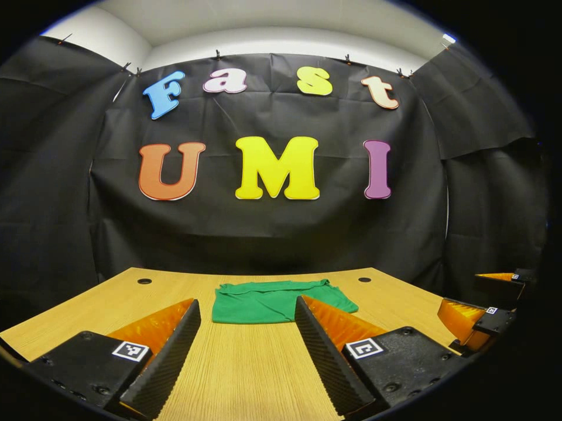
What is the distance between the camera and point x=144, y=276? Answer: Approx. 20.7 inches
the camera and point x=157, y=231 less than 40 inches apart? (Y/N) Answer: Y
Compare the depth of point x=218, y=346 and point x=259, y=214; which is closer to the camera? Answer: Point x=218, y=346
What's the distance from my viewpoint to point x=99, y=210? Answer: Approx. 22.8 inches
